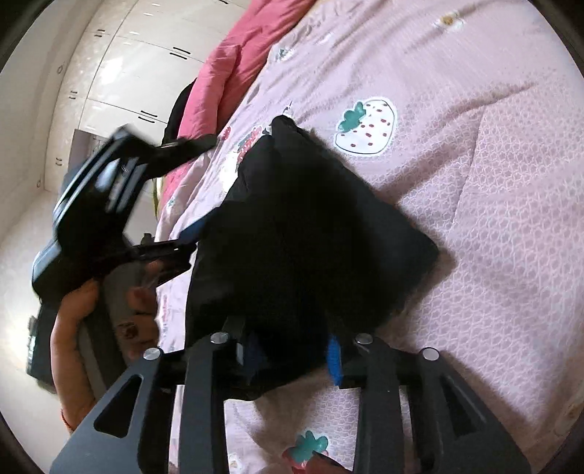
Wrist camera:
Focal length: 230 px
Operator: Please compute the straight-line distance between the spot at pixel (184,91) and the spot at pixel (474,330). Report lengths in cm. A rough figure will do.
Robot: 123 cm
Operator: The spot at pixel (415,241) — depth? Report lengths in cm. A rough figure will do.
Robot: 9 cm
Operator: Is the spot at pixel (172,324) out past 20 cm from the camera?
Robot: yes
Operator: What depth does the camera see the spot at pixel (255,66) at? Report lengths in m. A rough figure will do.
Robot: 0.64 m
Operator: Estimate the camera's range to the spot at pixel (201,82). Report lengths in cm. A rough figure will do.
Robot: 65 cm
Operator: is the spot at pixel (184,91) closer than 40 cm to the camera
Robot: no
